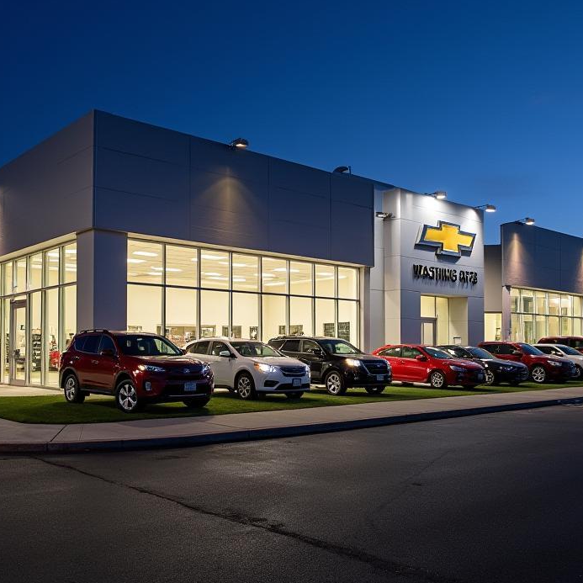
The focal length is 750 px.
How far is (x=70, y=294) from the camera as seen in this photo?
2330cm

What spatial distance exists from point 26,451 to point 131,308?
11402 millimetres

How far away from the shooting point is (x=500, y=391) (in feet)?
79.9

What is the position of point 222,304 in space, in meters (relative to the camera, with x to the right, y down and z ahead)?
(-2.37, 0.45, 25.87)

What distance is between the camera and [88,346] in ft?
60.6

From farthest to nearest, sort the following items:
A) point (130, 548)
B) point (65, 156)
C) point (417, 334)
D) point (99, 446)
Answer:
point (417, 334) → point (65, 156) → point (99, 446) → point (130, 548)

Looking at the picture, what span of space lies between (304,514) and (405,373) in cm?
1916

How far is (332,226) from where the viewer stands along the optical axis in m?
29.1

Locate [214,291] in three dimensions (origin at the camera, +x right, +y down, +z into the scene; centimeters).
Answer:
(-260, -1, 2553)

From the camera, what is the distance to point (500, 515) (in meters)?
7.63

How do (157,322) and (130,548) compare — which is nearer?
(130,548)

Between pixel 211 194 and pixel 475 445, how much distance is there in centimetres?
1433

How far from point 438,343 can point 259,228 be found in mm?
14138

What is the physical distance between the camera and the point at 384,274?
33.8 meters

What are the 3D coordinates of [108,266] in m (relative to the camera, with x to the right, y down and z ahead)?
(-5.33, -0.74, 21.91)

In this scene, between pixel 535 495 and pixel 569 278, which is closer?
pixel 535 495

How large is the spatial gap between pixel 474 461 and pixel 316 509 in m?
3.89

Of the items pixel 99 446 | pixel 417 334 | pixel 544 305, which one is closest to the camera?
pixel 99 446

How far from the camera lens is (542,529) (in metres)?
7.08

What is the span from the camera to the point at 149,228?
74.5 ft

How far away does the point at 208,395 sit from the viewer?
17133 millimetres

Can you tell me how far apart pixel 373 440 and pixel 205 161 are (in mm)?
13578

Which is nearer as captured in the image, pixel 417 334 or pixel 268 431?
pixel 268 431
